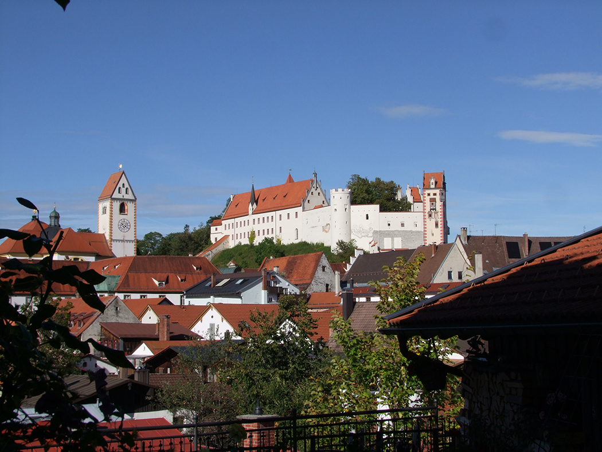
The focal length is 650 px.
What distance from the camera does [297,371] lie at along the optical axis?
19438 millimetres

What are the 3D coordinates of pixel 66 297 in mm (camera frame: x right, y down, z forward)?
(-25275, 7746, 70500)

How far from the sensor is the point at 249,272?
7538 centimetres

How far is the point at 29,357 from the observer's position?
2371 mm

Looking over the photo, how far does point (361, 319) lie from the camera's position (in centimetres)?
2738

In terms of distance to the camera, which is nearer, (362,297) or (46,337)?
(46,337)

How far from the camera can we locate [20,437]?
2.48m

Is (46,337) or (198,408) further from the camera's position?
(198,408)

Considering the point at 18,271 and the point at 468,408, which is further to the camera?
the point at 468,408

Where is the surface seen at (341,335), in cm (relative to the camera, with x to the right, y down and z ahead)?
(72, 196, 1167)

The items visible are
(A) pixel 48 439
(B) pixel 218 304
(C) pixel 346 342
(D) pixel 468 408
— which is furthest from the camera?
(B) pixel 218 304

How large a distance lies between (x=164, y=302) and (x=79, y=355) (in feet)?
135

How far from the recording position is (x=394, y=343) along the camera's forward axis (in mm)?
10789

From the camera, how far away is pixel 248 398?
20.5 meters

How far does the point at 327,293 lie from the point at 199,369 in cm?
3874

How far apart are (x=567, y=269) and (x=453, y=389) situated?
17.0 feet

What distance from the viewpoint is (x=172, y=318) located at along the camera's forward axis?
4831 cm

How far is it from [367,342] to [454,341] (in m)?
1.77

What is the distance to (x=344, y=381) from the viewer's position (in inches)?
445

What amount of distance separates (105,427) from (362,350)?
794 centimetres

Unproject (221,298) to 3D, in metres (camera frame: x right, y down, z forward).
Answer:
(-7.96, 7.27, 65.62)

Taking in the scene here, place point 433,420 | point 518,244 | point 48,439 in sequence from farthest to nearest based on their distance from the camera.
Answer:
point 518,244, point 433,420, point 48,439

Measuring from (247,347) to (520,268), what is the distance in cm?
1373
